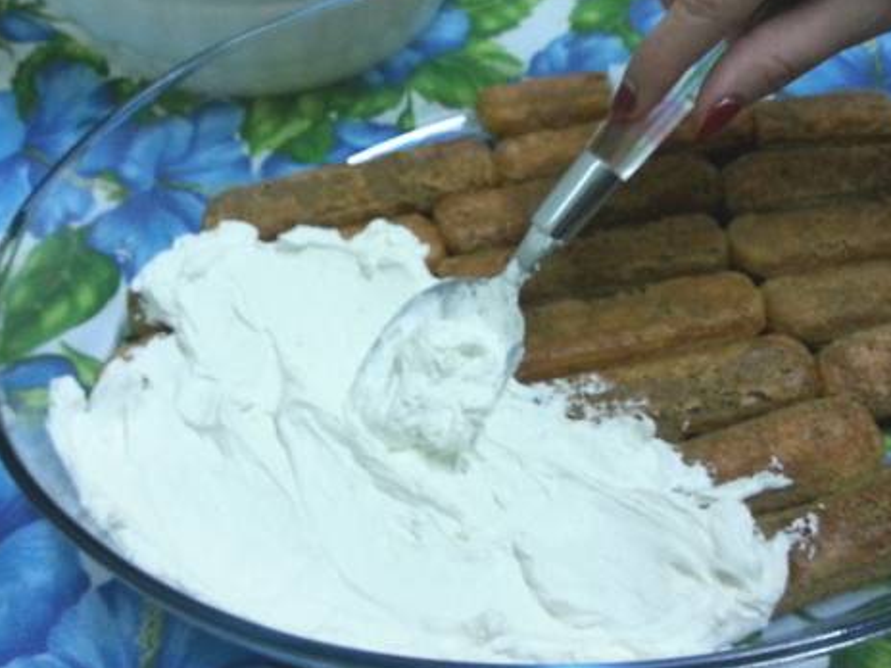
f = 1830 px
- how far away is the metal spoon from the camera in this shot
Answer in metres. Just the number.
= 0.510
